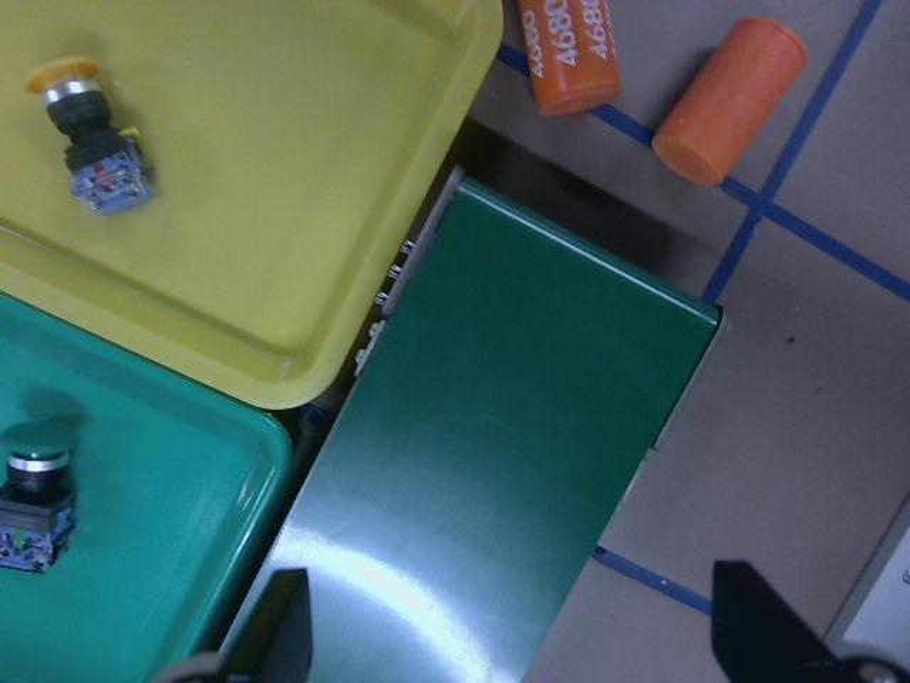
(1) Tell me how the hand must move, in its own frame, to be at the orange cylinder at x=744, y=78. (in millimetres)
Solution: 139mm to the right, 174mm up, 209mm forward.
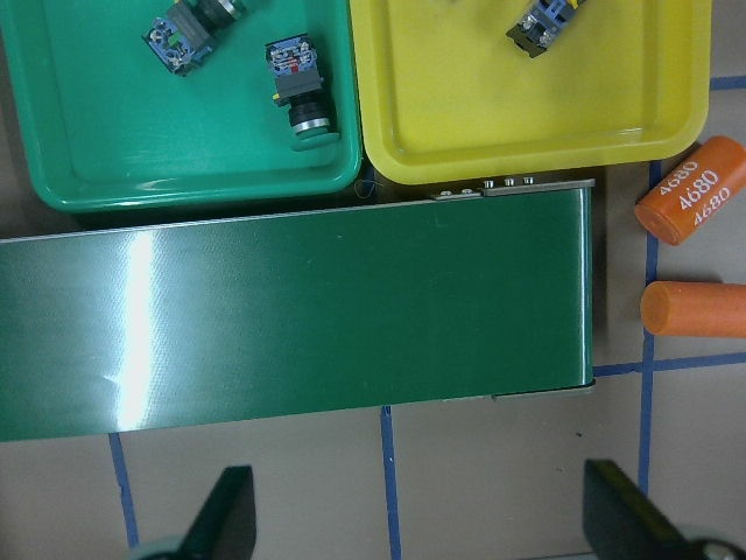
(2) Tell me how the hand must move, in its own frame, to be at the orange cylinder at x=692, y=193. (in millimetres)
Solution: 229mm to the right, 95mm up, 265mm forward.
